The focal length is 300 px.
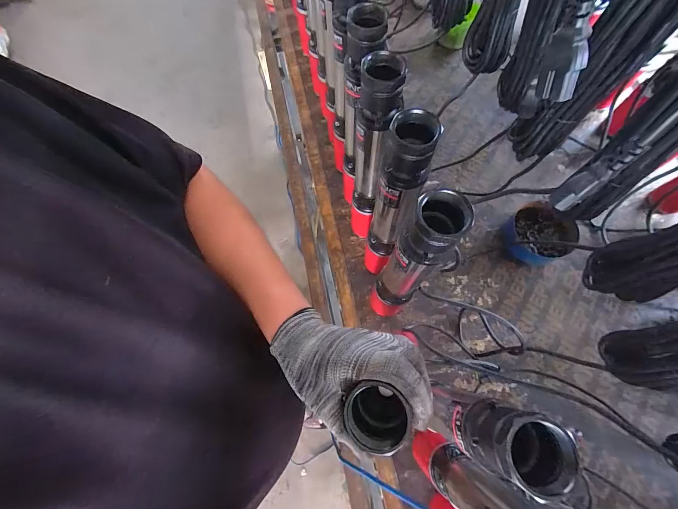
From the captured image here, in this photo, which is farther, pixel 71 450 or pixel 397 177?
pixel 397 177

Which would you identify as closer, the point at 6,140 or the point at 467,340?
the point at 6,140

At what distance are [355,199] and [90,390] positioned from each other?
52.1 centimetres

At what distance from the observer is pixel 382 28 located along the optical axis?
1.278 feet

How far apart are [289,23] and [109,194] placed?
1.088 meters

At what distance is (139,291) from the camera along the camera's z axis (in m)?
0.208

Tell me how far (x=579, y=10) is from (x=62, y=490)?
15.98 inches

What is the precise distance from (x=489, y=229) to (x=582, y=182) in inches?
22.54

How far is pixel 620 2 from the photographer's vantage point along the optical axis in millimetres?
246

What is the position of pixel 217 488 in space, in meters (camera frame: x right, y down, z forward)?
(-0.108, 0.208, 0.267)

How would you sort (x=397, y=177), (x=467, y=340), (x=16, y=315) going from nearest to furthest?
(x=16, y=315)
(x=397, y=177)
(x=467, y=340)

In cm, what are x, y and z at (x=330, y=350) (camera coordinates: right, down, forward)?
(-0.8, 8.7, 27.4)

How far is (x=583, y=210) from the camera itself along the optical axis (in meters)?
0.362

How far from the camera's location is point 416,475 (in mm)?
594

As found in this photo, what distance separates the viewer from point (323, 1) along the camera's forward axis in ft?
1.717

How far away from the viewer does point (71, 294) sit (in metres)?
0.174

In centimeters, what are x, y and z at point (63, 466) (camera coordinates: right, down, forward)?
(-15.0, 11.5, 16.3)

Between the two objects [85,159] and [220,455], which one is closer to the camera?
[85,159]

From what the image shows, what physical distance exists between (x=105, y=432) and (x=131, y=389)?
25 mm

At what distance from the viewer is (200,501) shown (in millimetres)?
251

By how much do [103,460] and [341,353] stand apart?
0.561ft

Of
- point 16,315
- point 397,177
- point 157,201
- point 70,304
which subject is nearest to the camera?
point 16,315

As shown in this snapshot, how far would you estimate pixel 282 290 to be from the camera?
346 millimetres
